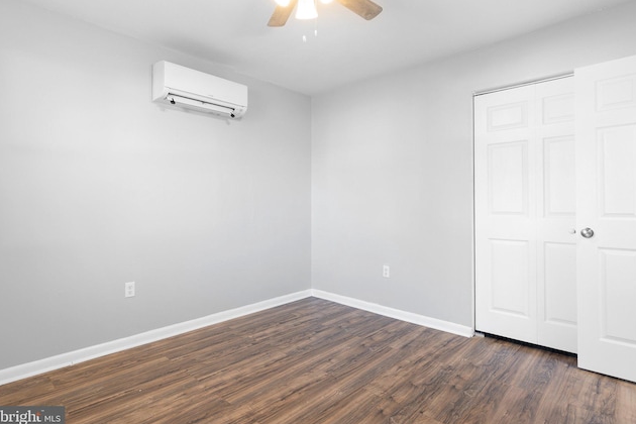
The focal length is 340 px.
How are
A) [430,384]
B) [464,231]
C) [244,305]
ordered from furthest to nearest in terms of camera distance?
1. [244,305]
2. [464,231]
3. [430,384]

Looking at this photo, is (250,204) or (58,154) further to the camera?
(250,204)

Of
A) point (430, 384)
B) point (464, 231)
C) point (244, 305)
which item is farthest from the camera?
point (244, 305)

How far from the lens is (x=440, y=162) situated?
10.5 ft

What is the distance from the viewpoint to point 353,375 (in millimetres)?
2331

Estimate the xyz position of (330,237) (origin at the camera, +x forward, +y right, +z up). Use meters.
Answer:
(4.15, 0.15, -0.31)

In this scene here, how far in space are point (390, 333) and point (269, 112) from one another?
2624 mm

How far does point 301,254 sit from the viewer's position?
4.22 metres

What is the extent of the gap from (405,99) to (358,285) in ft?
6.73

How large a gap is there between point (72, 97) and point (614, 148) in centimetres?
377

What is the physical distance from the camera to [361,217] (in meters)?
3.84

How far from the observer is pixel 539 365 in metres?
2.43

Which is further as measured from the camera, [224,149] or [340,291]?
[340,291]

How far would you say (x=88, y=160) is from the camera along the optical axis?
2554 mm

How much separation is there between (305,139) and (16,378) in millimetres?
3364

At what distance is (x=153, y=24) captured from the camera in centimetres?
258

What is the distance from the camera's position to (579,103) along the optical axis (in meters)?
2.36

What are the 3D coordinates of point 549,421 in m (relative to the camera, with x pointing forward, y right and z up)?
(1.82, 1.24, -1.12)

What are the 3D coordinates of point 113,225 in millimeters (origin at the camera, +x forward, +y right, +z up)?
(2673, -1599, -107)

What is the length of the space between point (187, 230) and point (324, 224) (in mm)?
1678

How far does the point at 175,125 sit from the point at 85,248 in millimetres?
1241

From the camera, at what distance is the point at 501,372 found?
2.36m

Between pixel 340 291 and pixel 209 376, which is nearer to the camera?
pixel 209 376
